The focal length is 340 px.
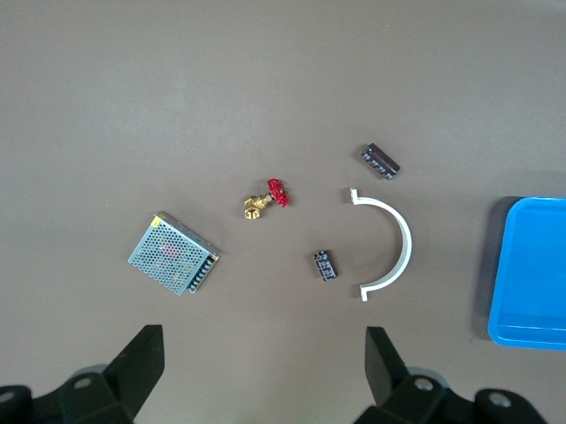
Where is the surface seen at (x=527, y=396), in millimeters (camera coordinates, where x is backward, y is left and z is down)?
(-644, -457, 342)

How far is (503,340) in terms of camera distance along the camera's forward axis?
1.940 feet

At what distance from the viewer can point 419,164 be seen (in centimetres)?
57.5

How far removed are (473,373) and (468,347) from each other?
0.055 m

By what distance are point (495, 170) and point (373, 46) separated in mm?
290

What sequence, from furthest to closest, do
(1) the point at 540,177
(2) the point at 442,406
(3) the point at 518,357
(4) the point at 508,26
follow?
(3) the point at 518,357 → (1) the point at 540,177 → (4) the point at 508,26 → (2) the point at 442,406

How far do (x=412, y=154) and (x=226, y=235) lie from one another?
0.348 metres

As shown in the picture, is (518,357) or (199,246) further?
(518,357)

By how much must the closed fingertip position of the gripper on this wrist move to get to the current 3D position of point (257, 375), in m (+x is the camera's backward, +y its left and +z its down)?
(-0.495, 0.044, 0.247)

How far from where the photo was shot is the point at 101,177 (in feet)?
1.972

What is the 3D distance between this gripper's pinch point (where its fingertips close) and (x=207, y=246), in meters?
0.447

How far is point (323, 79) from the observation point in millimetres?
557

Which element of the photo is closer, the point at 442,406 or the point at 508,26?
the point at 442,406

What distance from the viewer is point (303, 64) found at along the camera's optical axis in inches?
21.81

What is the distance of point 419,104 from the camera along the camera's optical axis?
1.830 ft

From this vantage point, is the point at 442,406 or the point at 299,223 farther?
the point at 299,223

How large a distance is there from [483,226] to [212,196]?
1.551ft

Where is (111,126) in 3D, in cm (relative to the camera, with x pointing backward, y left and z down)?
(-58.4, 29.8, -15.3)

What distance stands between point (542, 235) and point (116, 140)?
753 mm

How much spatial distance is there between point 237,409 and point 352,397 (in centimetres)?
22.7

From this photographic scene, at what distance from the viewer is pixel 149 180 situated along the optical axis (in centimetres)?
59.9

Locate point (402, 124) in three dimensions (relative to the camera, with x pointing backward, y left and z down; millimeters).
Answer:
(-565, -193, -150)

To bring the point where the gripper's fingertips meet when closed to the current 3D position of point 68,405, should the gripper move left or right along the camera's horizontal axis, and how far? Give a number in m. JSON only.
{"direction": "left", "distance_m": 0.050}

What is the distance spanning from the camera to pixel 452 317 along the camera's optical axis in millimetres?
622

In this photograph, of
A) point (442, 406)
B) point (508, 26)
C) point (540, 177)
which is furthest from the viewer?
point (540, 177)

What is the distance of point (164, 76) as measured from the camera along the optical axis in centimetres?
56.6

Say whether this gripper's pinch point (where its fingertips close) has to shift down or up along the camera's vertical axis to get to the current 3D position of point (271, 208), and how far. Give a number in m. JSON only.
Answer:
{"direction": "up", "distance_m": 0.076}
